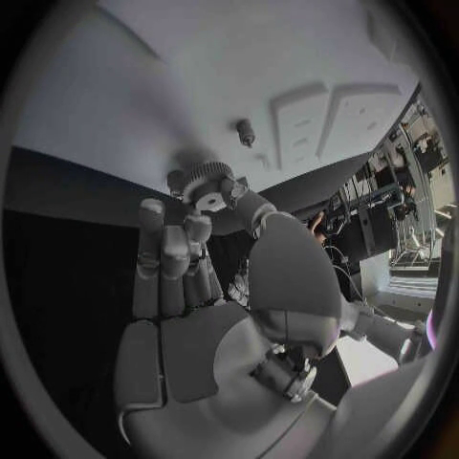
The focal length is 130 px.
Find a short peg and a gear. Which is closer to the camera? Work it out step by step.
Short peg: at (245, 130), depth: about 9.5 cm
Gear: at (206, 183), depth: about 12.7 cm
Comparison: 9.5 < 12.7
Closer: short peg
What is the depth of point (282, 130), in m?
0.107
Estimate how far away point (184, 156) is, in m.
0.120
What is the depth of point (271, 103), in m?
0.083
